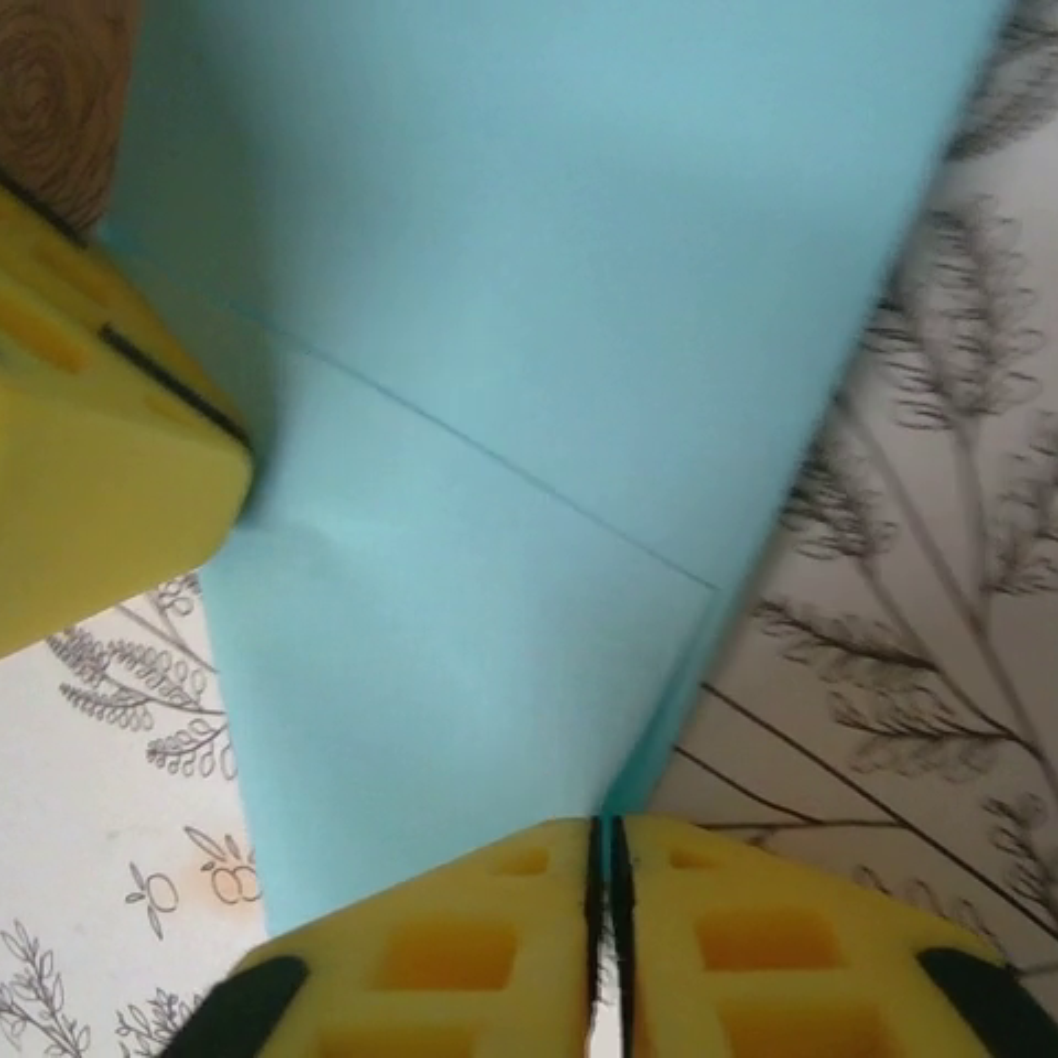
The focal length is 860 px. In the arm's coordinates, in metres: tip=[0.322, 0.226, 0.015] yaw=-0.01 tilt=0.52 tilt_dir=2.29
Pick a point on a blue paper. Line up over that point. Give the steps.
Blue paper: at (525, 265)
Going straight down, the gripper lands at: (619, 843)
Error right in the image ≈ -0.009 m
Error up in the image ≈ 0.064 m
Image right, in the arm's axes = (cos(yaw), sin(yaw)) = (cos(-0.01), sin(-0.01)) = (1.000, -0.010)
Image up, in the arm's axes = (-sin(yaw), cos(yaw)) = (0.010, 1.000)
Move = error right × image right + error up × image up = -0.009 × (1.000, -0.010) + 0.064 × (0.010, 1.000) = (-0.008, 0.064) m
Goal = tip + move = (0.322, 0.226) + (-0.008, 0.064) = (0.314, 0.290) m
Distance to move = √((-0.008)² + 0.064²) = 0.064 m
Lined up before the move (within 0.02 m)? 0.064 ≥ 0.02, so no
